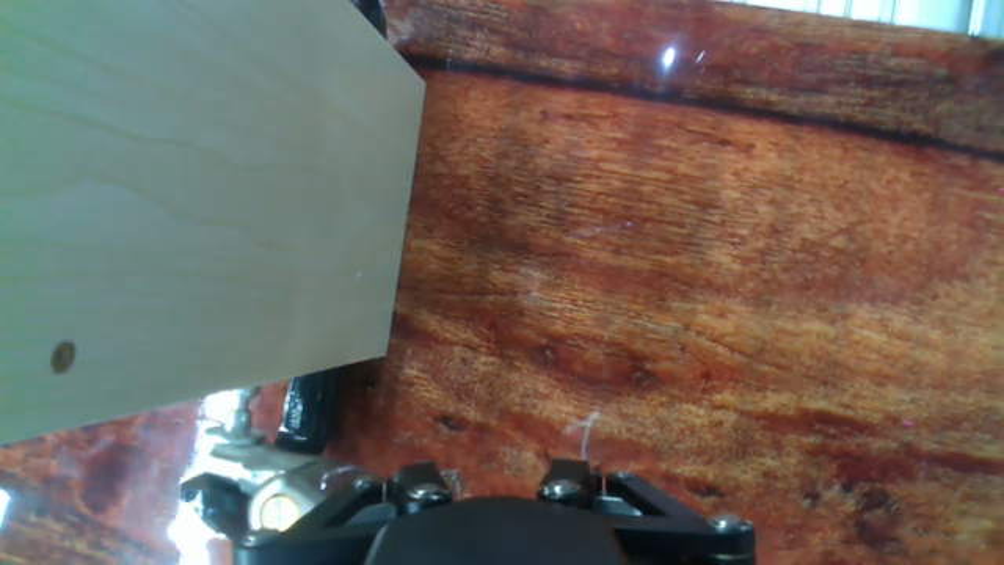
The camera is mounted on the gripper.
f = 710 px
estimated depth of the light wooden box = 22.8 cm
